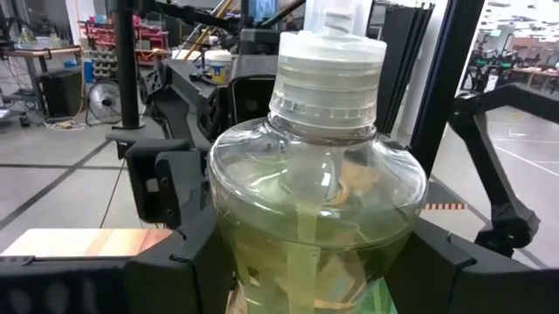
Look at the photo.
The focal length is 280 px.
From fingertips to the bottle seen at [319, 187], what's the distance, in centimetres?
About 4.2 centimetres from the bottle seen at [319, 187].
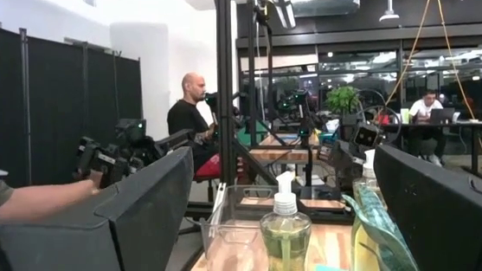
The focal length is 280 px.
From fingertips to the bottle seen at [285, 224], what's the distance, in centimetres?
About 25.0 centimetres from the bottle seen at [285, 224].
